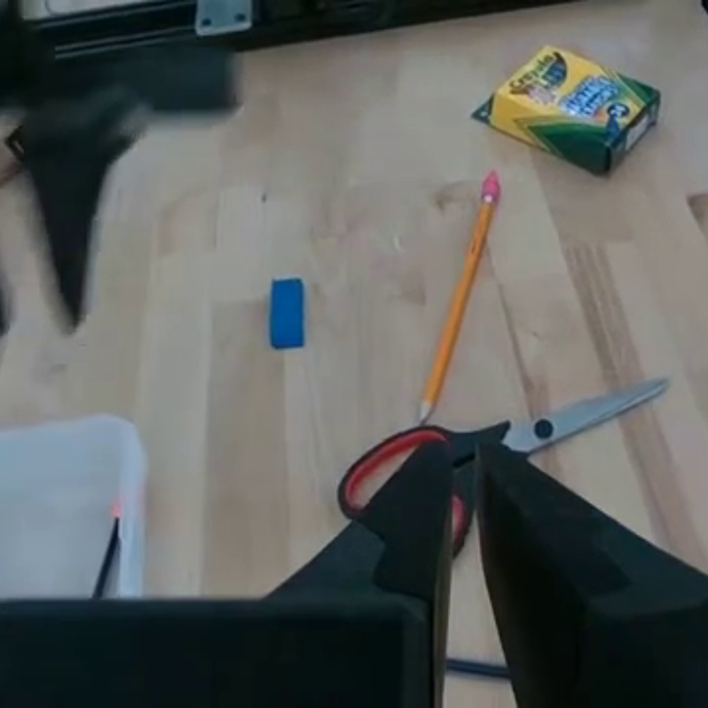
Is there more horizontal room between the scissors at [526, 435] and the right edge of the photo than between it and the left edge?
A: yes B: no
-> B
If you pull the orange pencil at [490, 189] toward the centre of the photo, on which side of it are you, right or left?
A: left B: right
-> A
Scanning sideways across the image, starting from which edge, right or left, would the orange pencil at [490, 189] turn up later?
A: right B: left
-> B
